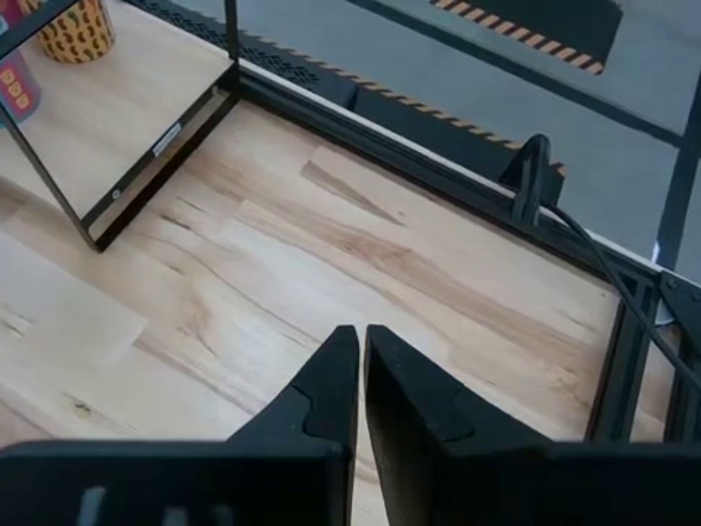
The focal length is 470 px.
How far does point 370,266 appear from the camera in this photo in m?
0.40

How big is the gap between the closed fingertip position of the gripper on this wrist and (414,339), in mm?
272

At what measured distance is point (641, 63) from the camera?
1.99 m

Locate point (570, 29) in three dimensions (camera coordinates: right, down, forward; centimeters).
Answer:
(91.4, -97.4, 201.7)

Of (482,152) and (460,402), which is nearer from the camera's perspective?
(460,402)

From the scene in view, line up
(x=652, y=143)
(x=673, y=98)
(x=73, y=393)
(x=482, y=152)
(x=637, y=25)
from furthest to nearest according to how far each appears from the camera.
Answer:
(x=637, y=25) > (x=673, y=98) > (x=652, y=143) > (x=482, y=152) > (x=73, y=393)

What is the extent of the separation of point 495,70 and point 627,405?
68.16 inches

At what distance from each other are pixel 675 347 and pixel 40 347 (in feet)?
1.61

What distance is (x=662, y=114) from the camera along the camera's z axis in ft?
6.11

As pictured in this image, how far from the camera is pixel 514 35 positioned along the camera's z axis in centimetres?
194.3

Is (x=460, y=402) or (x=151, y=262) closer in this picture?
(x=460, y=402)

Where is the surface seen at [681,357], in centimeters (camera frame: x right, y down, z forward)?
(26.5, 7.6, 39.3)

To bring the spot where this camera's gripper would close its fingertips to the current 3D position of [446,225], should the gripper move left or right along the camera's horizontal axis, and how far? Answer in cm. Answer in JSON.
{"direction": "right", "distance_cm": 8.0}

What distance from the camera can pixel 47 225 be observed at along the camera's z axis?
36.7cm

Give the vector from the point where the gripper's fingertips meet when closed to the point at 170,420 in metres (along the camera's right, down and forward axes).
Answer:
(-0.129, 0.090, 0.210)

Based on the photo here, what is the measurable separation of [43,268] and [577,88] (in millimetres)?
1987

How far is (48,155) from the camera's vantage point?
1.127 feet

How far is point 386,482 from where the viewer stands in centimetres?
8.4

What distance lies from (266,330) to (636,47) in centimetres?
229.5

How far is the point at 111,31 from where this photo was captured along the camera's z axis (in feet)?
1.30

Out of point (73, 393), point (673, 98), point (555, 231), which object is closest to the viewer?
point (73, 393)

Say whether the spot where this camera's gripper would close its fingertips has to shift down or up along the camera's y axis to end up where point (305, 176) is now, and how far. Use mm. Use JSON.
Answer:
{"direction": "up", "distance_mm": 97}

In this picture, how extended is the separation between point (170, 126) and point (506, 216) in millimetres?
295

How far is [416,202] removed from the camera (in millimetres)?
434

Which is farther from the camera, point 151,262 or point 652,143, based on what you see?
point 652,143

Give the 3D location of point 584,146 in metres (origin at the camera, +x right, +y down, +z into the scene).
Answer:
(0.827, -0.412, 1.719)

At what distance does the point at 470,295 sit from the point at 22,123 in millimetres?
385
